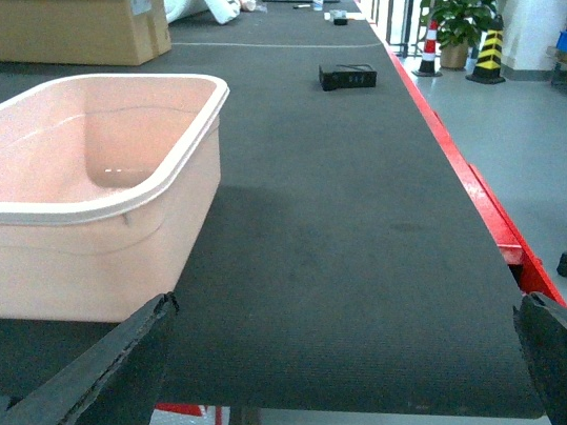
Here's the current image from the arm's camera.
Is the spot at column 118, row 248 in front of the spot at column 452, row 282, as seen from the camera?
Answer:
yep
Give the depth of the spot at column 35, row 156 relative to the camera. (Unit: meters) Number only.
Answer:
0.507
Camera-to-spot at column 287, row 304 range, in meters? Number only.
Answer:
0.412
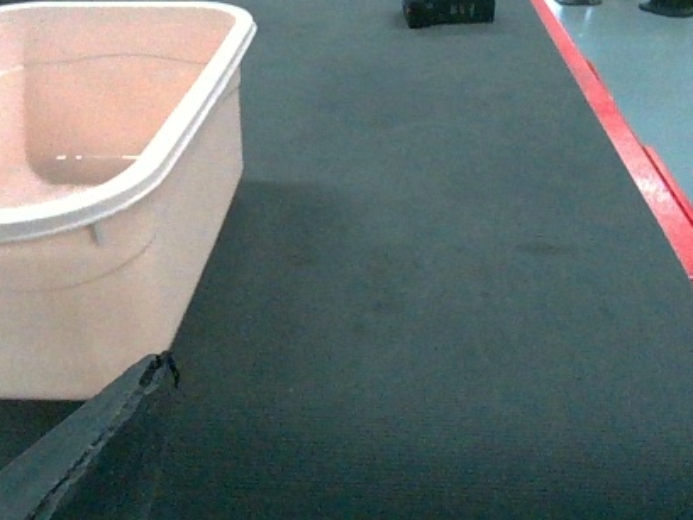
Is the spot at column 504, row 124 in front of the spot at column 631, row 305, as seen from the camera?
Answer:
nope
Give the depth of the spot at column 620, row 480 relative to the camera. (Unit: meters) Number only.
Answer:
0.362
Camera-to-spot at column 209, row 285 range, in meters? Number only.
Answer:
0.486
